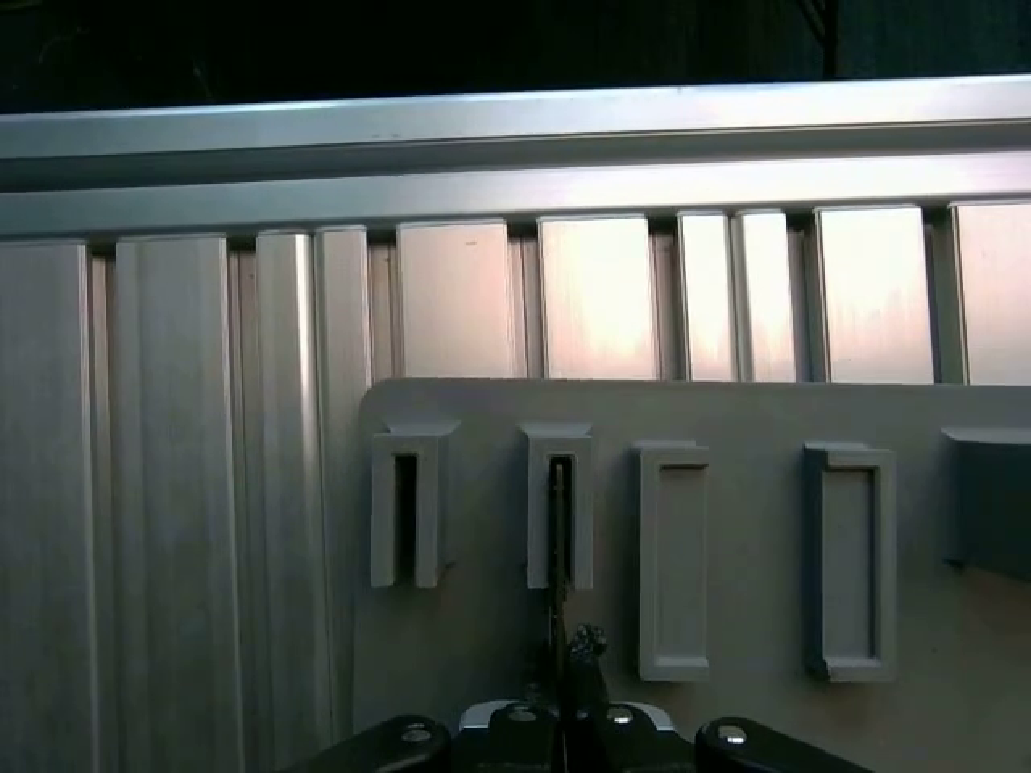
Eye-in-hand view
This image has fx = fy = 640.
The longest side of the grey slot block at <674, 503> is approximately 6 centimeters.
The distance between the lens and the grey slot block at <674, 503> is 16 centimeters.
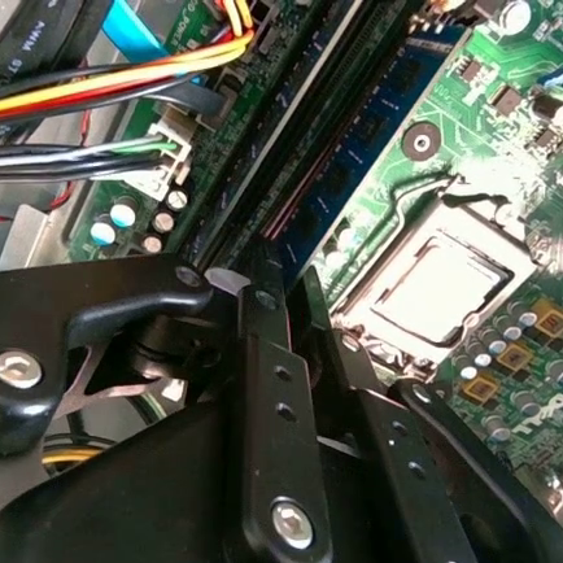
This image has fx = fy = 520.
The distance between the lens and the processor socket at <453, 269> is 17 centimeters.
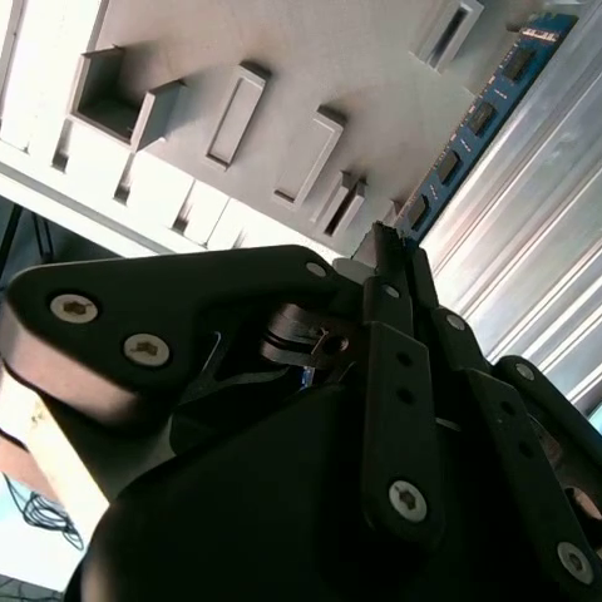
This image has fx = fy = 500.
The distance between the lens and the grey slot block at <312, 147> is 28 centimeters.
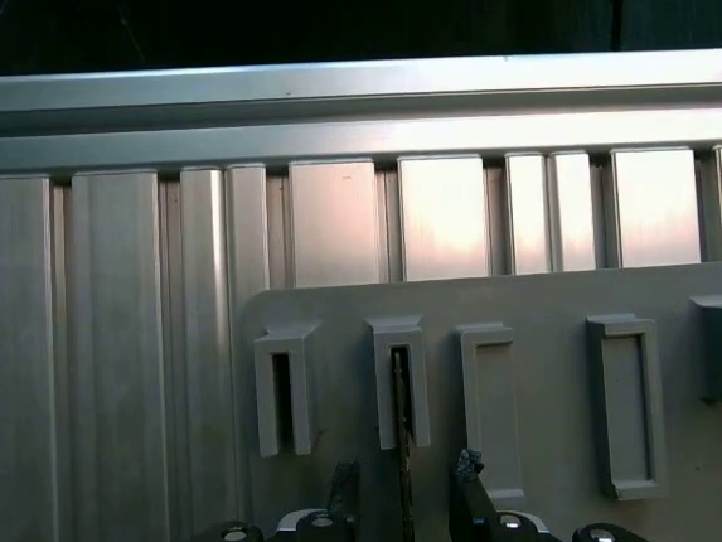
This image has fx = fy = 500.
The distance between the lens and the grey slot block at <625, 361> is 17 centimeters.
